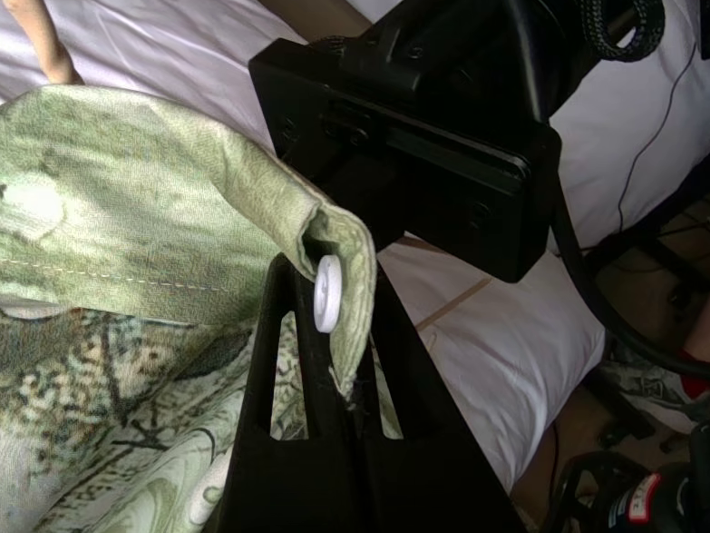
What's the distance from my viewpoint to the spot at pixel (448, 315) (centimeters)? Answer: About 55.1cm.
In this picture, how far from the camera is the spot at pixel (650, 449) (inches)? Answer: About 52.1in.
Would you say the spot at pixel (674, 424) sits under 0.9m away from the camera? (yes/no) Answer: No.
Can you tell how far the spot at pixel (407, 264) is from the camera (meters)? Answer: About 0.561m.
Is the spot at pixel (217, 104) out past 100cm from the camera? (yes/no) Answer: No.
